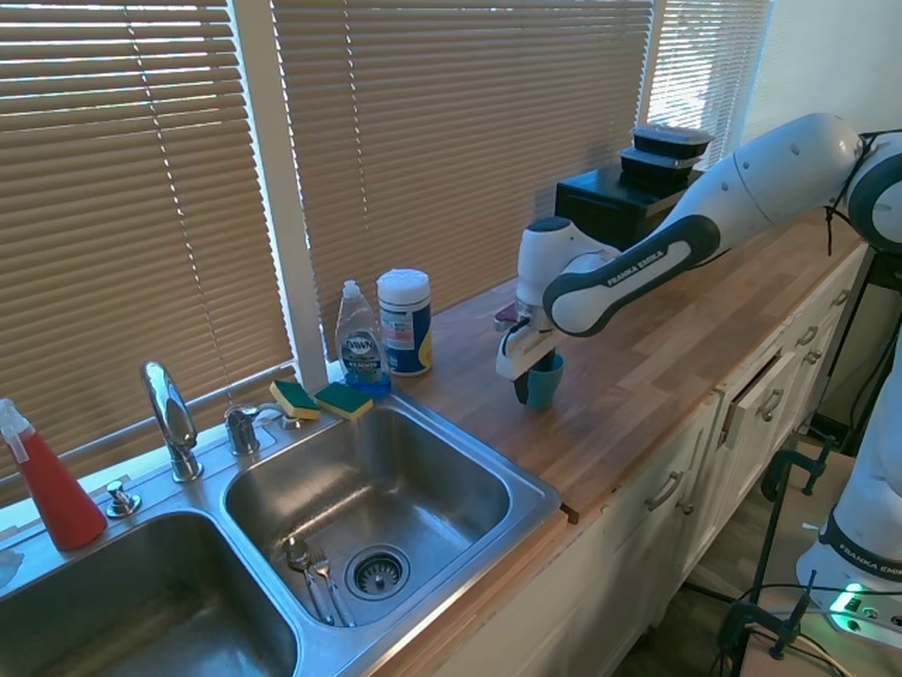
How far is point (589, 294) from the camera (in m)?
0.78
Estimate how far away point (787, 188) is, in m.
0.66
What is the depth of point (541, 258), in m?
0.88
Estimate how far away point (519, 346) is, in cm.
93.4
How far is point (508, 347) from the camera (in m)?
0.94
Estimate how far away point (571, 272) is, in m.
0.82
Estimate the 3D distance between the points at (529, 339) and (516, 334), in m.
0.03
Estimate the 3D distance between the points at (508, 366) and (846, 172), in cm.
52.2
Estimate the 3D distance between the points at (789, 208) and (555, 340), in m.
0.45
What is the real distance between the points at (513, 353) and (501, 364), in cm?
3.7
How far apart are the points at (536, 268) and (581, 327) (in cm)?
13.6
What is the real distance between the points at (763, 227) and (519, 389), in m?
0.48
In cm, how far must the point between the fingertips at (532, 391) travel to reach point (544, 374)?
4.2
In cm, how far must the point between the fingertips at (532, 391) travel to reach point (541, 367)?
5.0
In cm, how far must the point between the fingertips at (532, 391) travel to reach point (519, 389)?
6.1
